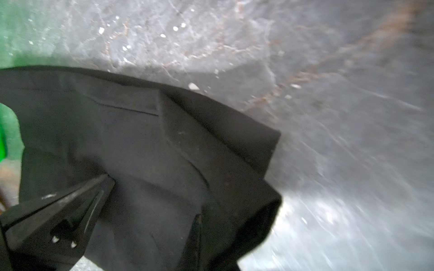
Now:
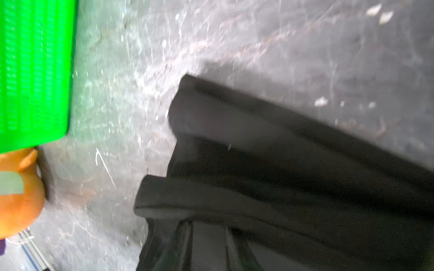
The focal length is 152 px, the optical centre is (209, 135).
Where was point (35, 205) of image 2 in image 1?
out of view
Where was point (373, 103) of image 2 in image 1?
[116, 15]
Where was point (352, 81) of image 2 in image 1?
[105, 8]
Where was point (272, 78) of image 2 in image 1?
[79, 29]
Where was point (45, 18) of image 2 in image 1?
out of view
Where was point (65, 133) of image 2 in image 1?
[5, 155]
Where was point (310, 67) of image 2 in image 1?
[88, 11]
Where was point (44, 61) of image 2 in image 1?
out of view
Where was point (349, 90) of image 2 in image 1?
[106, 14]
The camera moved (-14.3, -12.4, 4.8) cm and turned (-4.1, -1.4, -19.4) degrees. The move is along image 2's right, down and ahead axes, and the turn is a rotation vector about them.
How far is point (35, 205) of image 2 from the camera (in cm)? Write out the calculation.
In image 1: out of view, so can't triangulate
Estimated depth ≈ 31.4 cm
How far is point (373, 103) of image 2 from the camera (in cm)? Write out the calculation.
In image 1: (116, 15)
Lens distortion: small, but non-square pixels can throw off triangulation
Estimated depth ≈ 9.2 cm
